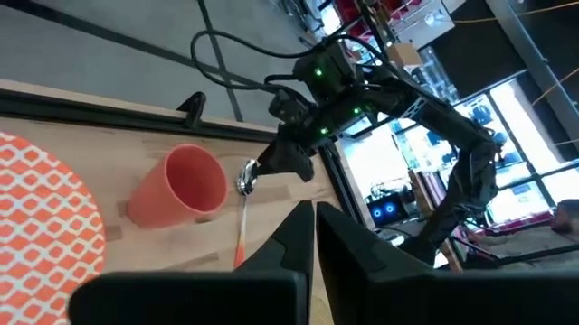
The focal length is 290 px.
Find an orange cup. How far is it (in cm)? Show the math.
Position in the image: (192, 179)
Edge pixels: (146, 227), (215, 158)
Apparent span = sqrt((215 - 146)**2 + (227 - 158)**2) = 98 px
Real span ~ 10.9 cm
Depth = focal length * real span / apparent span = 290 * 10.9 / 98 = 32.3 cm
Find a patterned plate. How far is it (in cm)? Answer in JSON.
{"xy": [51, 224], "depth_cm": 26.8}
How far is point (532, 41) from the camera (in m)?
3.291
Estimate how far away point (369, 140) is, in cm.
377.7
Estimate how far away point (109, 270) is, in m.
0.297
